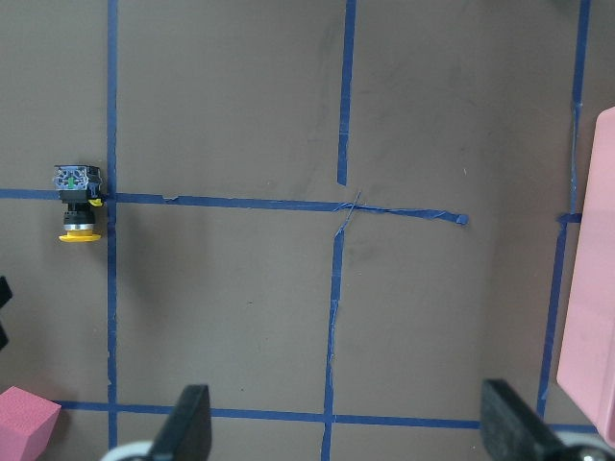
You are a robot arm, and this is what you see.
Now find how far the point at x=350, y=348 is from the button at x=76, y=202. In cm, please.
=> Roughly 32.0 cm.
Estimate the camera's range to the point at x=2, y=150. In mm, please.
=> Roughly 469 mm.
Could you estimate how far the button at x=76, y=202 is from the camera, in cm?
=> Roughly 44.3 cm.
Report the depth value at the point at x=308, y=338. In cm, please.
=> Roughly 48.6 cm.
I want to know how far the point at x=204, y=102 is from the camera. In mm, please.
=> Roughly 458 mm.
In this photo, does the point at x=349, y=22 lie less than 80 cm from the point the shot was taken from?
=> Yes.
